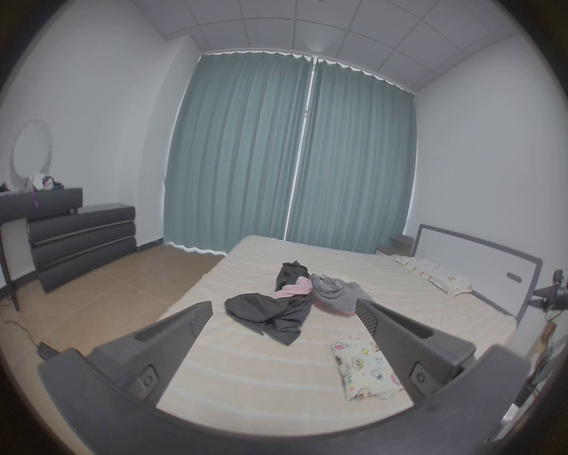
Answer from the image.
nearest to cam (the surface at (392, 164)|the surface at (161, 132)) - the surface at (161, 132)
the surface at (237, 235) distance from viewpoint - 6.0 feet
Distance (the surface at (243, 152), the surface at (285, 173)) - 1.8 feet
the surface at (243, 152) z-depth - 5.4 feet
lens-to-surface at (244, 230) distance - 5.9 feet
